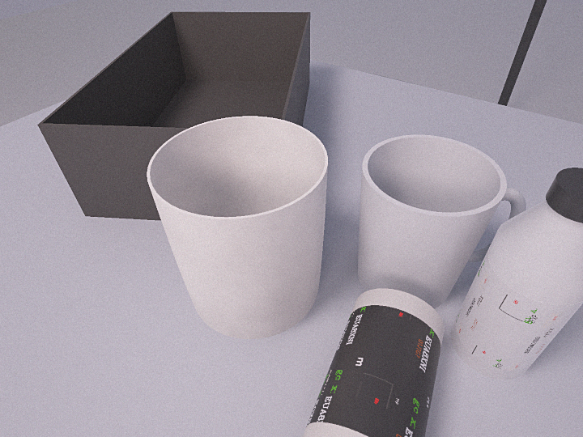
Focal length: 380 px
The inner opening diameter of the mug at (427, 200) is 0.089 m.
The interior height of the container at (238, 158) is 0.125 m.
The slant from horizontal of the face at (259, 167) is 89°.
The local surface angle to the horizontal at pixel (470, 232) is 87°.
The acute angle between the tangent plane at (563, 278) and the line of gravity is 27°.
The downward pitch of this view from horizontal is 43°.
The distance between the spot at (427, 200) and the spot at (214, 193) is 0.187 m.
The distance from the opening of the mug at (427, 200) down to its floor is 0.113 m.
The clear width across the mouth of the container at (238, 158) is 0.115 m.
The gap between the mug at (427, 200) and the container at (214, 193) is 0.026 m.
